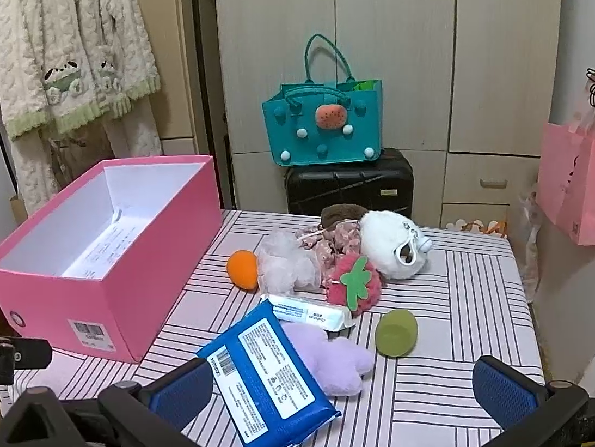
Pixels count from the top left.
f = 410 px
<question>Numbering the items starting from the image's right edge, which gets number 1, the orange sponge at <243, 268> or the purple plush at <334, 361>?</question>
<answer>The purple plush.</answer>
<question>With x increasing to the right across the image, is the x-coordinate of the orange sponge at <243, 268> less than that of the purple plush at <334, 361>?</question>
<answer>Yes.</answer>
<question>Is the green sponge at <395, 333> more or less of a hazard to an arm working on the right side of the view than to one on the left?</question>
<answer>More.</answer>
